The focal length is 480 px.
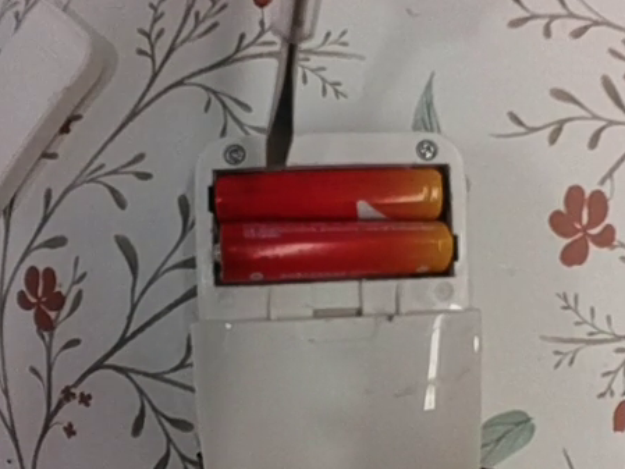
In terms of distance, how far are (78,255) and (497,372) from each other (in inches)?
3.96

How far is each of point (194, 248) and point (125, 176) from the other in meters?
0.024

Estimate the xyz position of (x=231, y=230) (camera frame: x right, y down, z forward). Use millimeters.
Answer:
(-15, -1, 85)

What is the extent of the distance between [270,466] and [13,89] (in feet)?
0.368

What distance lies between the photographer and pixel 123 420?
0.332ft

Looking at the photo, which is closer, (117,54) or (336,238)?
(336,238)

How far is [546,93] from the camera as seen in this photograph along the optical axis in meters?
0.100

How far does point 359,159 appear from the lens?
0.088 meters

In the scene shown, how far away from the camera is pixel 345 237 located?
8.5 cm

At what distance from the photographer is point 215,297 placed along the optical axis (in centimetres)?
8.5

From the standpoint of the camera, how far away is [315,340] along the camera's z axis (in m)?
0.082

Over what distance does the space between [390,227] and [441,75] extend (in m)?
0.041

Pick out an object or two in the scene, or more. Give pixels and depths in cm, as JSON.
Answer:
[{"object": "white remote", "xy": [341, 429], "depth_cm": 8.1}, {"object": "loose white battery cover", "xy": [7, 103], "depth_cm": 10.7}]

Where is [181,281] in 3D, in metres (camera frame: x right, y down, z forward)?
(-0.029, 0.010, 0.102)

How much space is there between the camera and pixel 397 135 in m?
0.089

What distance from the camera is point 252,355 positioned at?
0.082 metres
